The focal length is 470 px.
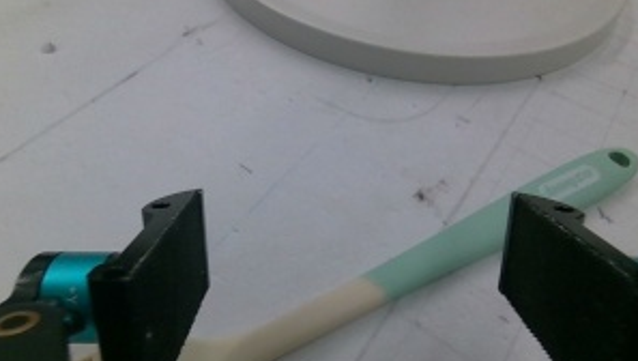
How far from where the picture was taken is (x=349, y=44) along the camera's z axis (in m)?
0.182

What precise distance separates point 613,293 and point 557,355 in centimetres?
2.0

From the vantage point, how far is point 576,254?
0.251ft

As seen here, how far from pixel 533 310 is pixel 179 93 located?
13.7cm

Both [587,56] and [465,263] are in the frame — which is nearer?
[465,263]

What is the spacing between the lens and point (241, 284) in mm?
125

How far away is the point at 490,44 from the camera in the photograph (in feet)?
0.608

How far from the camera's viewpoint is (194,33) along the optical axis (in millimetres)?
196

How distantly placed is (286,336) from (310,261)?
0.077ft

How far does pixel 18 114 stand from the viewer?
15.9 cm

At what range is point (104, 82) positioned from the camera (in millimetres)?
173

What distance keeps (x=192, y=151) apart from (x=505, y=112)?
0.381 ft

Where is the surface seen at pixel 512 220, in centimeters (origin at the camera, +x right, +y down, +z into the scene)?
(4.0, 0.8, 9.7)

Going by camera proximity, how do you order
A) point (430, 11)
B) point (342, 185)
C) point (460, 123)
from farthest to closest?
point (430, 11), point (460, 123), point (342, 185)

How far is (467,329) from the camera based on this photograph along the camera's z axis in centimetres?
12.2

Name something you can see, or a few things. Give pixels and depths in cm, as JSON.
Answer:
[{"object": "brush", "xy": [413, 265], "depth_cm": 13.0}]

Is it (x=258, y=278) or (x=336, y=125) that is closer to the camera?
(x=258, y=278)

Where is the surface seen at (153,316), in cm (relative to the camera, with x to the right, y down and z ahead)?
(-2.7, 2.2, 7.4)
